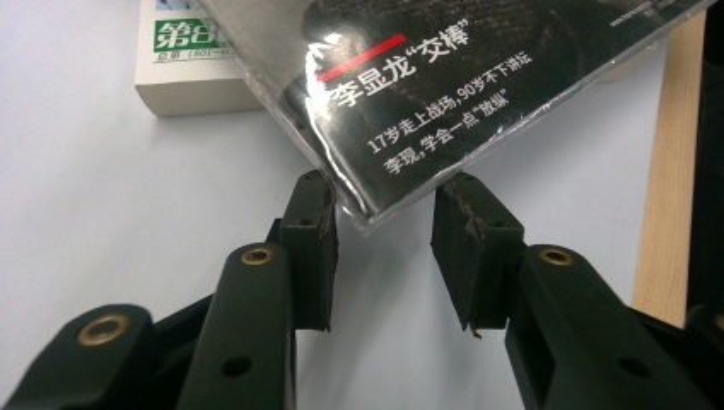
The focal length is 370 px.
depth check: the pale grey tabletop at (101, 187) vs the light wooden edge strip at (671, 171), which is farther light wooden edge strip
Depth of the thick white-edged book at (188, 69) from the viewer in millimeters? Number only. 118
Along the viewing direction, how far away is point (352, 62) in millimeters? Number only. 94
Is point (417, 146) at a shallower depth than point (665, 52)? yes
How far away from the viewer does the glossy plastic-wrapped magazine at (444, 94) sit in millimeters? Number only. 93
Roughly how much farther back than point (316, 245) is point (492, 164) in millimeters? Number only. 62
